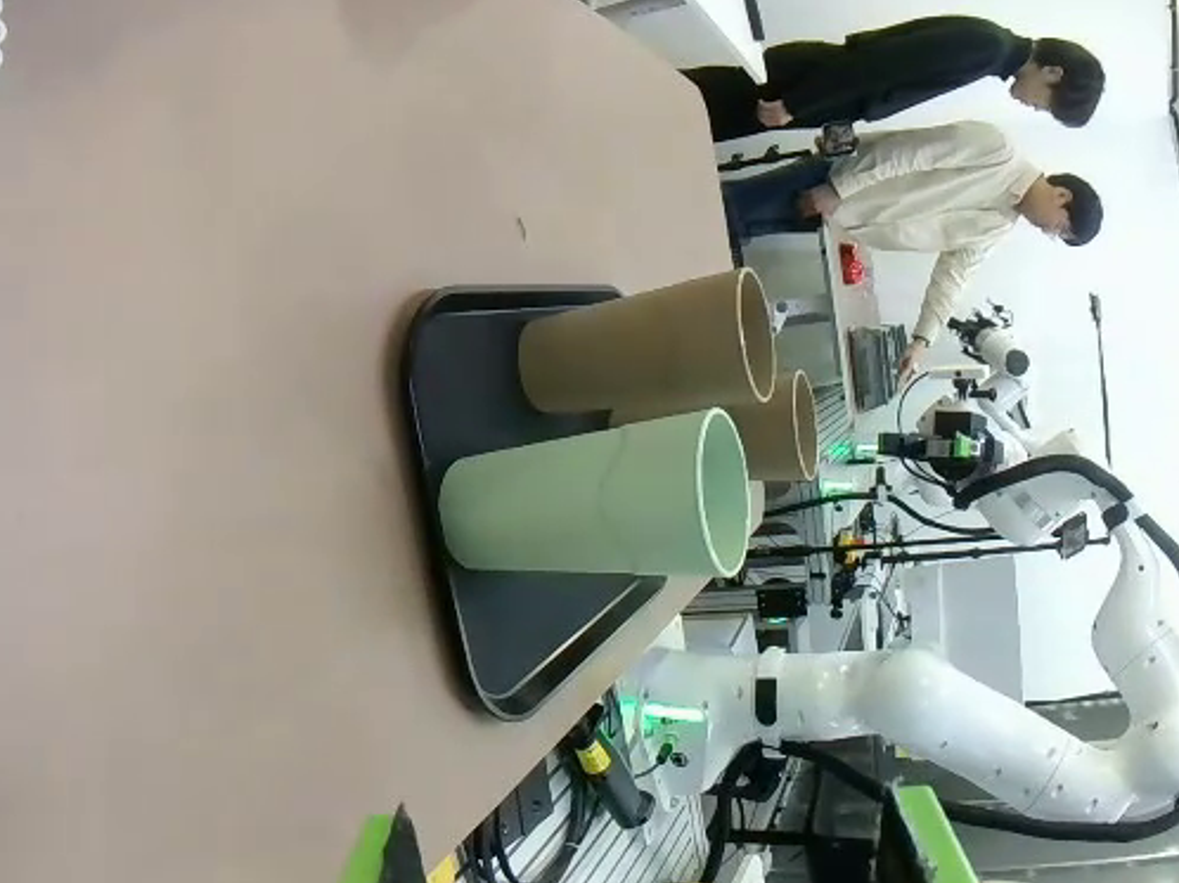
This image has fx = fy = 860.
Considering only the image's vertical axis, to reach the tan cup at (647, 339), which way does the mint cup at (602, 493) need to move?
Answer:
Up.
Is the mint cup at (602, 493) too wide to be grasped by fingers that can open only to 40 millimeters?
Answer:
Yes.
